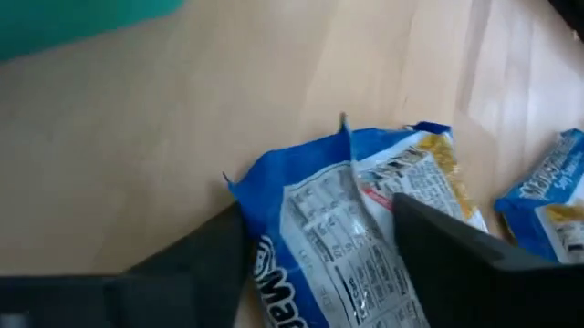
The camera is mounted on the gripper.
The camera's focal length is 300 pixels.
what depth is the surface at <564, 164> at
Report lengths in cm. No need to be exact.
18 cm.

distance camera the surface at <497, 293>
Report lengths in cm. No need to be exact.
6 cm.

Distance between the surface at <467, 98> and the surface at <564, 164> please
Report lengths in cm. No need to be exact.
7 cm.

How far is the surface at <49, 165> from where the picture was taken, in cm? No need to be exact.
8 cm.

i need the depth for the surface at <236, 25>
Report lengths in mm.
112 mm.

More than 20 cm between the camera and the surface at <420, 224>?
No.

